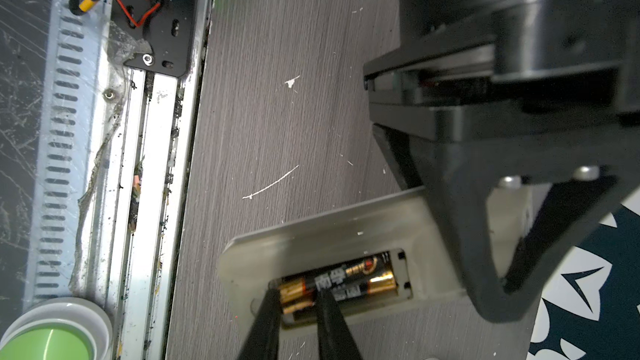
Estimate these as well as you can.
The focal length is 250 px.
**Question:** how much further forward from the jaw tips to the aluminium rail seen at (161, 127)
No need to be exact.
**Answer:** 19 cm

**Question:** you're the gripper. is the remote control seen at (345, 234) less than 7 cm from your fingertips? Yes or no?
**Answer:** Yes

**Question:** distance left right from fingers to the aluminium rail seen at (161, 127)? No need to be exact.
**Answer:** Left by 15 cm

